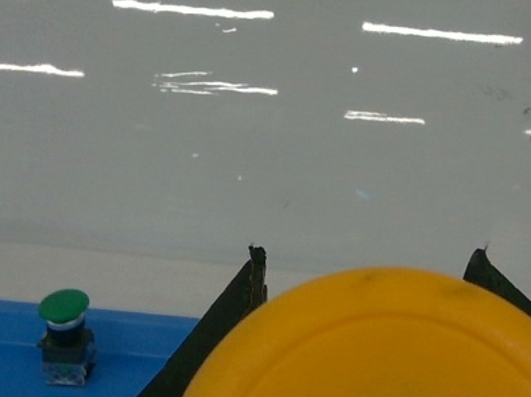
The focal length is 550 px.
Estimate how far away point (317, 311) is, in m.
0.07
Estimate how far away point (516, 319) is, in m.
0.08
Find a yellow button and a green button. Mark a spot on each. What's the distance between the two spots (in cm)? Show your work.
Yellow button: pixel (369, 365), depth ≈ 6.8 cm
Green button: pixel (65, 304), depth ≈ 42.5 cm
Offset in the image plane ≈ 22.1 cm
Depth offset = 42.5 - 6.8 = 35.7 cm
Total distance = √(offset in the image plane² + depth offset²) = √(22.1² + 35.7²) = 42.0 cm
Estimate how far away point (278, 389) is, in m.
0.07
